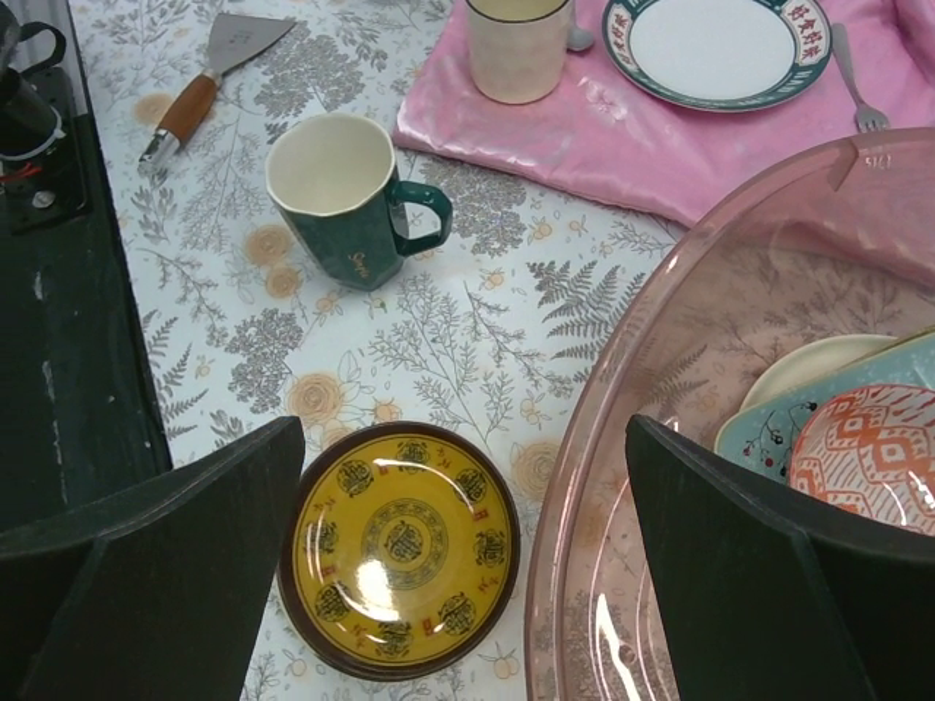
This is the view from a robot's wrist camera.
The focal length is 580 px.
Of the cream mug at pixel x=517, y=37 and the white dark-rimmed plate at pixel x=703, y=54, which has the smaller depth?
The cream mug.
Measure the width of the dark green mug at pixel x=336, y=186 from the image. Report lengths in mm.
About 79 millimetres.
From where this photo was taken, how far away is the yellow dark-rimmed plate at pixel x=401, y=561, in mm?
About 356 millimetres.
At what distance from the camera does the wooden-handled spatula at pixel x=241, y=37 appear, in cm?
About 57.8 centimetres.
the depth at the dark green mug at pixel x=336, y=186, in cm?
About 38.1 centimetres.
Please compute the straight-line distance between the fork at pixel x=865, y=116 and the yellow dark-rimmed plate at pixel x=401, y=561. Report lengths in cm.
About 51.6 centimetres.
